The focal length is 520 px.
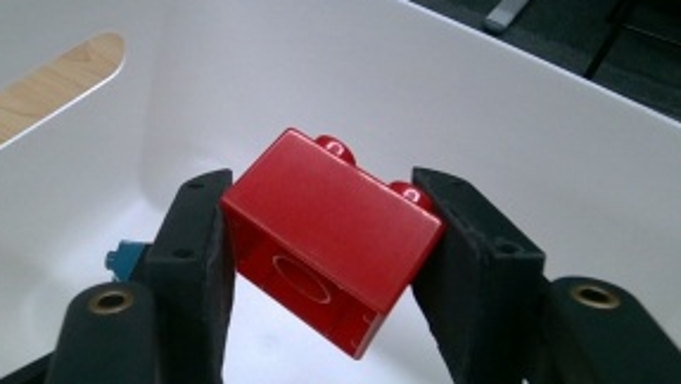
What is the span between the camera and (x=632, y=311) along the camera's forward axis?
7.0cm

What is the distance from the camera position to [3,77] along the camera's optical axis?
0.609 ft

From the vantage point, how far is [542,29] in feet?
5.767

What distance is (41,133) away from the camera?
0.215 meters

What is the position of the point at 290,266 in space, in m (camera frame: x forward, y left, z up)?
(0.090, 0.009, -0.013)

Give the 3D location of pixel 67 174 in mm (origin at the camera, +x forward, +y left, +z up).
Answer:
(239, 134, 9)

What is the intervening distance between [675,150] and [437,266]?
0.127 m

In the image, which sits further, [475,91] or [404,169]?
[404,169]

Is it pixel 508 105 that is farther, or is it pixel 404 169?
pixel 404 169

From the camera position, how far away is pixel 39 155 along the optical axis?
8.62 inches

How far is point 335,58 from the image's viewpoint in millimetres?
228

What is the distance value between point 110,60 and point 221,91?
159 mm

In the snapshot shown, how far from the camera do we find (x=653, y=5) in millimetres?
1941

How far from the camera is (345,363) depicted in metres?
0.260

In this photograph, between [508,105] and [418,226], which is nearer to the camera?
[418,226]

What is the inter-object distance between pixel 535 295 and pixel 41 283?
0.820 feet

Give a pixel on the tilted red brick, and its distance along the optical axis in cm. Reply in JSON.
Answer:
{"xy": [331, 238], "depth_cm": 8.6}

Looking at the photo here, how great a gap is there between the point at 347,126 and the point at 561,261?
0.108 metres
